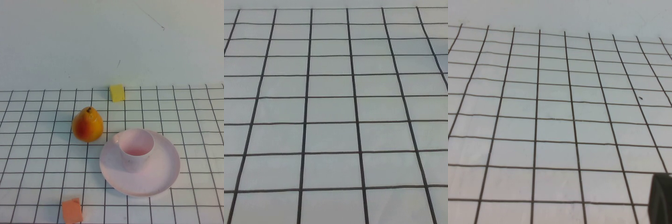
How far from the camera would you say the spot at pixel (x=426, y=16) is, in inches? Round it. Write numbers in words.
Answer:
Twenty-three inches.
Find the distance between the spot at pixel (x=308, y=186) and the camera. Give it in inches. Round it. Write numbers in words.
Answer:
Thirteen inches.
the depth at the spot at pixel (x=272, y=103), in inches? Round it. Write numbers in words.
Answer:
Seventeen inches.
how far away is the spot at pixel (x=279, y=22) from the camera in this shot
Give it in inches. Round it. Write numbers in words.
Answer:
Twenty-three inches.
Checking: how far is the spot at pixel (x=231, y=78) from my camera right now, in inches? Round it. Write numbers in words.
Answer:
Nineteen inches.
